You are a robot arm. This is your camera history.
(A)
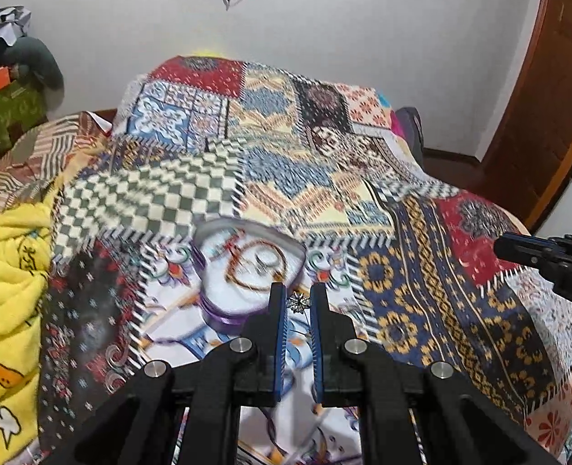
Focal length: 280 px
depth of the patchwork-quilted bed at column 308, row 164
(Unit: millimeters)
361
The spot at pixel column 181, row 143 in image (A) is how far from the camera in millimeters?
493
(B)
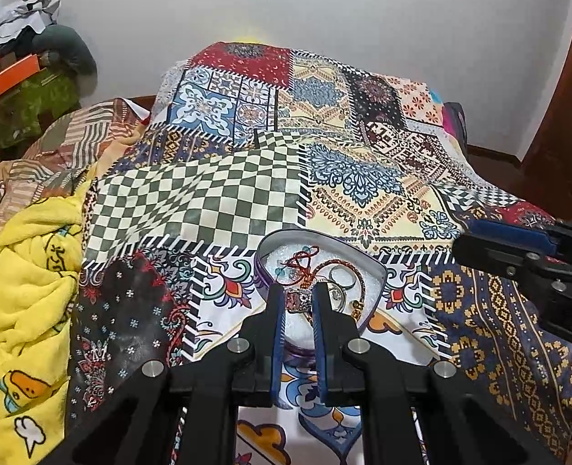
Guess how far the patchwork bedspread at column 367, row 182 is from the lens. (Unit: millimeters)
287
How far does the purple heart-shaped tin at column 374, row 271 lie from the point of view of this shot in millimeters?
209
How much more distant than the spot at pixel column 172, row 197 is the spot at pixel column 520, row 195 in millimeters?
1167
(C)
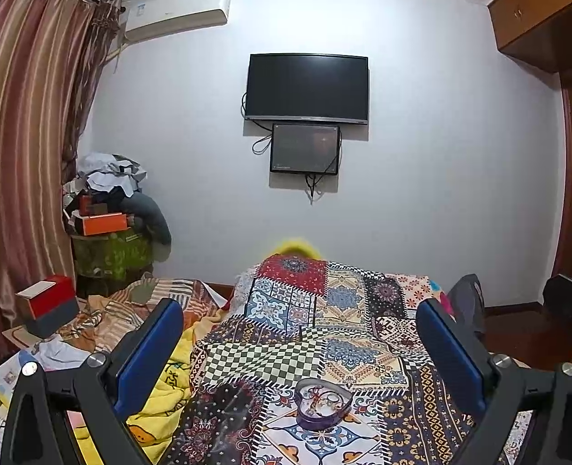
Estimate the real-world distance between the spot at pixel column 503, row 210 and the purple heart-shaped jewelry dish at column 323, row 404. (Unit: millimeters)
1909
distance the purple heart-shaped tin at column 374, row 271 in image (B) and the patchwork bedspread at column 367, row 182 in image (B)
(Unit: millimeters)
116
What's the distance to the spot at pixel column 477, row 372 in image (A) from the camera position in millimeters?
201
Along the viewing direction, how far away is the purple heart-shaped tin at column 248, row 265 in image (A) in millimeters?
234
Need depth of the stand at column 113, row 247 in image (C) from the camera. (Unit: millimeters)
1411
